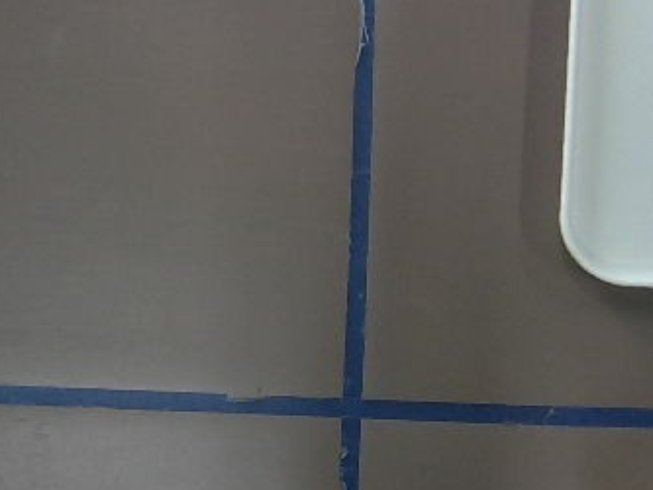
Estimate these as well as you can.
Seen from the camera, point [120, 236] lies at a depth of 46.4 cm.
Point [483, 283] and point [151, 261] are 17.1 cm apart.
Going straight from point [120, 236] to point [353, 224] covers 12.1 cm.
From the lens, point [151, 261] is about 46.3 cm away.
